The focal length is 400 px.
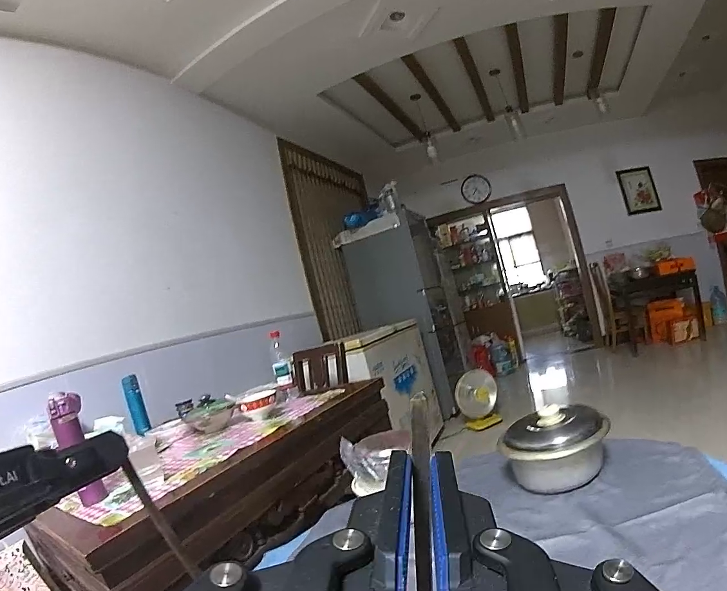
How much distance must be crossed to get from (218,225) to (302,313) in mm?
901

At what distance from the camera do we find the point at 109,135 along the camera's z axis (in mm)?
1570

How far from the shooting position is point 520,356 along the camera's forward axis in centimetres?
448.3

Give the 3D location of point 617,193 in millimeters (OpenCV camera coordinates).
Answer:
(2980, -1369, 3974)

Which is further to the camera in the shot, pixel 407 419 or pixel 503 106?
pixel 503 106

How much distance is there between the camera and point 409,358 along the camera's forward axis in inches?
102.66

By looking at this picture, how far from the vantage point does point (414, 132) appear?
3.853m

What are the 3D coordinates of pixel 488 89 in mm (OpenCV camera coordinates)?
(1080, -1981, 3229)

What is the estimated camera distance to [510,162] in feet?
14.836

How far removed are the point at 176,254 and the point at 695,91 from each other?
18.701 ft

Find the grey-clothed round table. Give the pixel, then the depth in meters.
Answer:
(666,523), 0.364 meters

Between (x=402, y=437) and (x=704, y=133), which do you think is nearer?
(x=402, y=437)

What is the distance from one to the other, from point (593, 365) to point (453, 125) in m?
2.878

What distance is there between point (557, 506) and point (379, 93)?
3266 mm

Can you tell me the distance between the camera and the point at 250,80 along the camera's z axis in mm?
2319

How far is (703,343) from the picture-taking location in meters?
2.764

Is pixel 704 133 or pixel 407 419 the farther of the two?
pixel 704 133

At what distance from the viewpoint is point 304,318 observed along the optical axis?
109.64 inches
